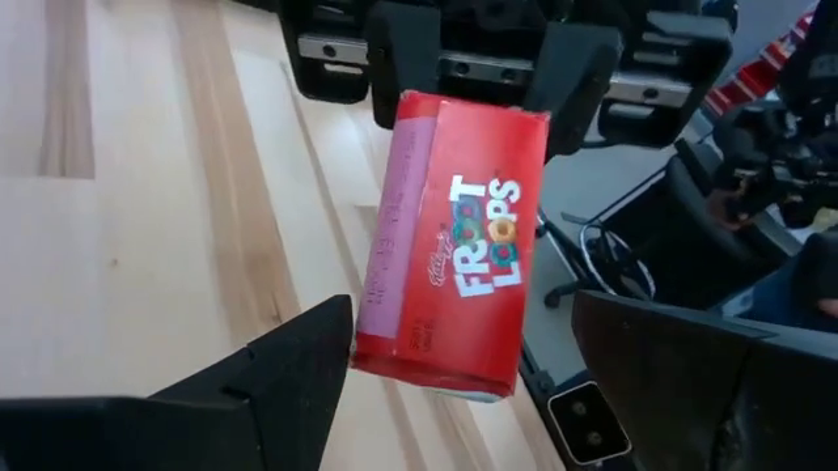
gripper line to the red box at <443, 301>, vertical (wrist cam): Up by 8 millimeters.
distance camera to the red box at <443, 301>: 98 millimeters.
